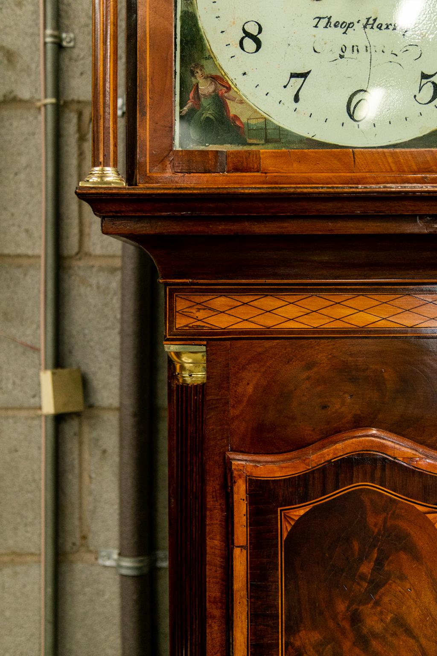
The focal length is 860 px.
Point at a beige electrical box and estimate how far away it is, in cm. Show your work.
Pixel: (61, 391)
Opposite edges: (61, 369), (61, 414)
Size in the image = 414 − 369 = 45 px
Real size ≈ 6.6 cm
Depth = focal length × real size ÷ size in the image = 860 × 6.6 ÷ 45 = 126.1 cm
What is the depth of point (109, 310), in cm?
128.5
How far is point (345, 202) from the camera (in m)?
0.876
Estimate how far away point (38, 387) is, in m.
1.282
